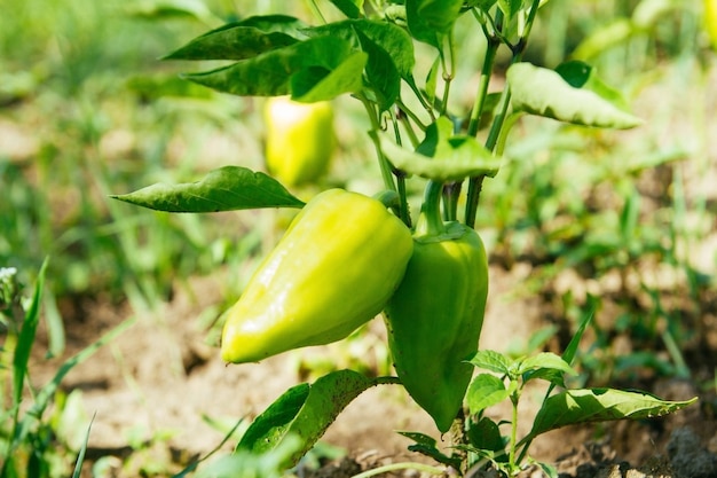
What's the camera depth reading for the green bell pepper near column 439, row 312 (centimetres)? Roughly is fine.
That's 69 centimeters.
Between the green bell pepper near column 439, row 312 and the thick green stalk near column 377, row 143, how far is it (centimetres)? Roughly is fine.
Best guess: 9 centimeters.
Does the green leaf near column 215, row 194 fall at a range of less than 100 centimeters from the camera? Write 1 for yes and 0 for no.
1
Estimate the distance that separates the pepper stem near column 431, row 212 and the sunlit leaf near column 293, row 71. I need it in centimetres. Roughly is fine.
Roughly 11 centimeters in a straight line.
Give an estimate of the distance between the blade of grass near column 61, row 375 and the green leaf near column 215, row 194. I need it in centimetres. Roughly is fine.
Around 22 centimeters, point to point.
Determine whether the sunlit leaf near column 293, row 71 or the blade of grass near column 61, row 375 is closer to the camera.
Going with the sunlit leaf.
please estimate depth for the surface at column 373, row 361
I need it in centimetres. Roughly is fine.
106 centimeters from the camera.
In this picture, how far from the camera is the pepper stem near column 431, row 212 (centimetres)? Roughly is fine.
The pepper stem near column 431, row 212 sits about 70 centimeters away.
